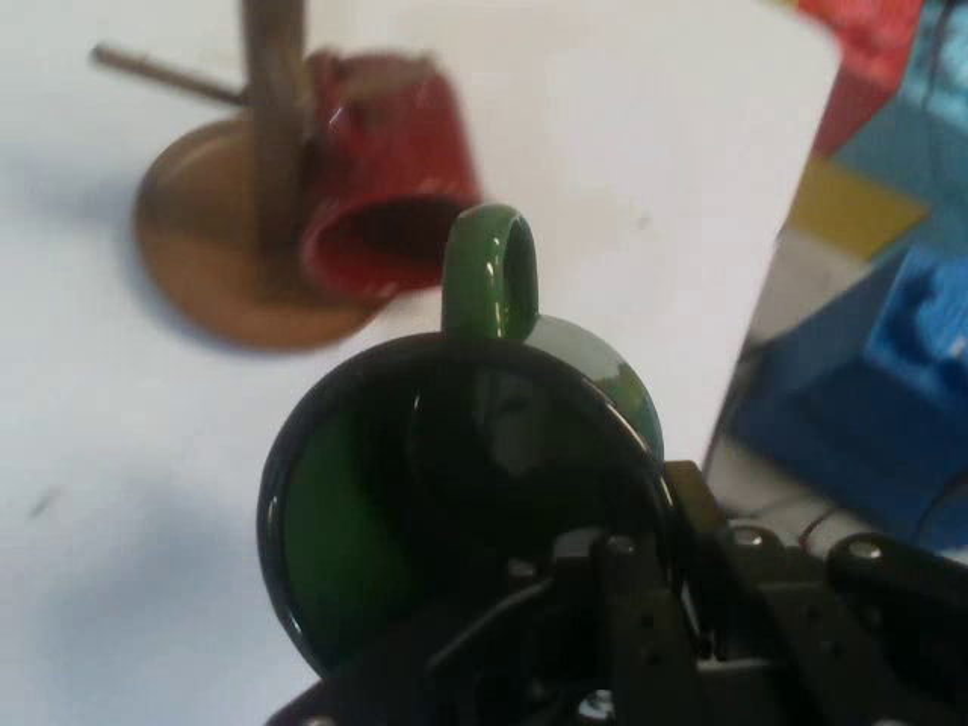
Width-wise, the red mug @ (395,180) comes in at 74 millimetres.
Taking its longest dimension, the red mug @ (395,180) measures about 121 millimetres.
